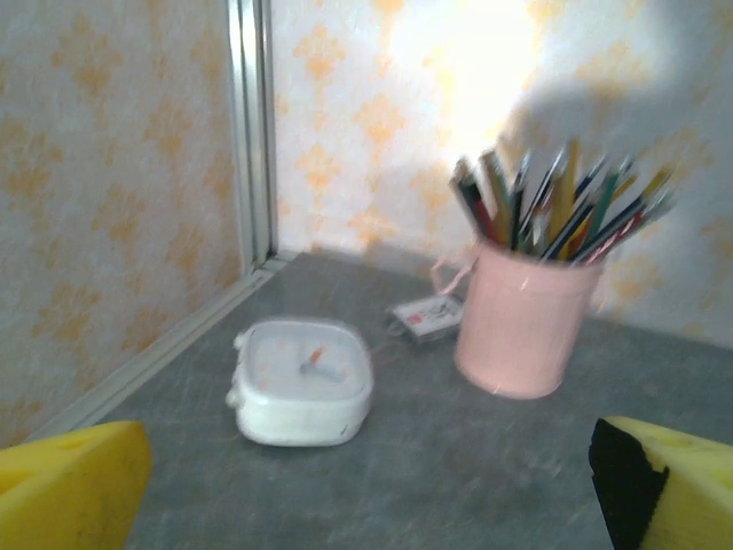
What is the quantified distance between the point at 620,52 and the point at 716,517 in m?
0.437

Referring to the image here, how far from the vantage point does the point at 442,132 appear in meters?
0.470

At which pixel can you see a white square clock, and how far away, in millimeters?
(302, 380), 301 millimeters

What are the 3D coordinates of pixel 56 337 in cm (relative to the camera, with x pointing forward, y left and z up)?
(35.5, 24.2, -4.9)

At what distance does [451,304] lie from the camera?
44.7 centimetres

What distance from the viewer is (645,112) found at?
1.313ft

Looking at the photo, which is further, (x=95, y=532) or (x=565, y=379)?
(x=565, y=379)

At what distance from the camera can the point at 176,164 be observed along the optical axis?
1.450 feet

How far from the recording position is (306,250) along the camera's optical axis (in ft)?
1.942

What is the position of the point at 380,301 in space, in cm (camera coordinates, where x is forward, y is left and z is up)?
(46.5, -2.1, -2.7)

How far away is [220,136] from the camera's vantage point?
49.3cm

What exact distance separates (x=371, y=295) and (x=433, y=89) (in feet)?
0.719

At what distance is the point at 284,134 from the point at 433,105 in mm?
181

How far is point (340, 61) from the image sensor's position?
18.78 inches

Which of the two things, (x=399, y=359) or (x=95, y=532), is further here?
(x=399, y=359)

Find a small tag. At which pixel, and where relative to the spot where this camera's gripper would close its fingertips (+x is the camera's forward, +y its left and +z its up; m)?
(425, 317), offset (0.329, -0.059, -0.004)

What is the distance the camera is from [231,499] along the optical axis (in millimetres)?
263

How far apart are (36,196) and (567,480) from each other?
410 mm

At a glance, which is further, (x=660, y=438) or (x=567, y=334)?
(x=567, y=334)
